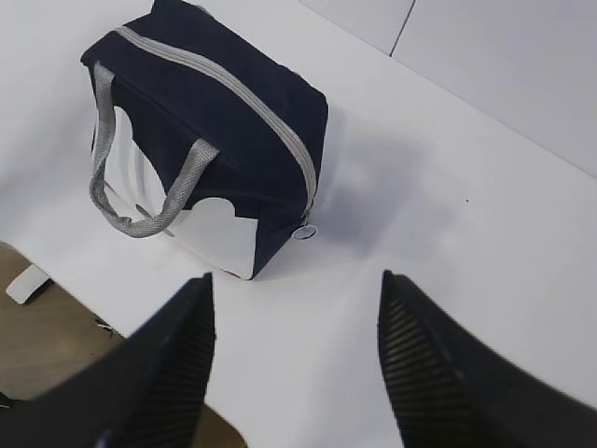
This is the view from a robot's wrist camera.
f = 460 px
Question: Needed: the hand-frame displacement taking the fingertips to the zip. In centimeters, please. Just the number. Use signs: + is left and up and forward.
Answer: 9.7, 2.8, 31.2

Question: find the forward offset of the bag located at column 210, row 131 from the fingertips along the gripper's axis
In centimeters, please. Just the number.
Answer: 24.4

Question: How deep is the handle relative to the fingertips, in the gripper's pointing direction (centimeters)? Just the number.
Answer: 23.4

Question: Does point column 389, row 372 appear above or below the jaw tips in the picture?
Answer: Below.

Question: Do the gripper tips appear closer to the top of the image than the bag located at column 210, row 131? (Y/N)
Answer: N.

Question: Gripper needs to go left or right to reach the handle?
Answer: left

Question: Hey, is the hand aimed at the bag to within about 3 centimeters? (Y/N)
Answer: N.

